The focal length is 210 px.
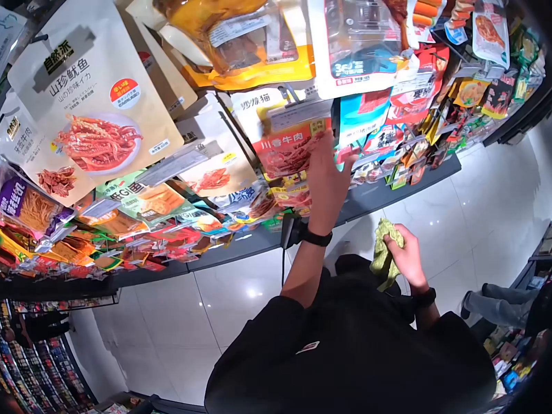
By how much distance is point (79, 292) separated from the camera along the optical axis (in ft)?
4.190

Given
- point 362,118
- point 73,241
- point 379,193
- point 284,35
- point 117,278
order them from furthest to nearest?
point 117,278
point 379,193
point 73,241
point 362,118
point 284,35

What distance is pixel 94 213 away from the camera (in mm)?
272

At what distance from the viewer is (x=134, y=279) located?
154.9 centimetres

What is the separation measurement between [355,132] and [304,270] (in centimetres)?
33.2

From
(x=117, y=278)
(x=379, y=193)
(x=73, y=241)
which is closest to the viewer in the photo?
(x=73, y=241)

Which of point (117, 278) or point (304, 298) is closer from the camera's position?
point (304, 298)

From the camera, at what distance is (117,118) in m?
0.166

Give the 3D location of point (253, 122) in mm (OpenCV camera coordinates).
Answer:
(-38, -144, 339)

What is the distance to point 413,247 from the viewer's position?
0.391m

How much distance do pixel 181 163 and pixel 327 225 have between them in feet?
0.922

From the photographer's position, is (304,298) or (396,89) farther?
(304,298)

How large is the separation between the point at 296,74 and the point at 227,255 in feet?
4.612

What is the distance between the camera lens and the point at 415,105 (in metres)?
0.429

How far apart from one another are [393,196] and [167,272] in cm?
188.8

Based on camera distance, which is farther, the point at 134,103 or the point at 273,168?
the point at 273,168

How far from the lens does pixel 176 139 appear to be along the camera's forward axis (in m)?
0.233

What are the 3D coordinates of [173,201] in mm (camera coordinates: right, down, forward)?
(-242, -10, 463)

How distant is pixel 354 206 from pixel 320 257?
1093mm

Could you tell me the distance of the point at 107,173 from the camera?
0.728ft

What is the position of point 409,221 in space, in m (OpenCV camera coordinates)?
(1.218, 0.142, 1.649)

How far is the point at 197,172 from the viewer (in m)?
0.419

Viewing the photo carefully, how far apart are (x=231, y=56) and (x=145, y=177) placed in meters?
0.196
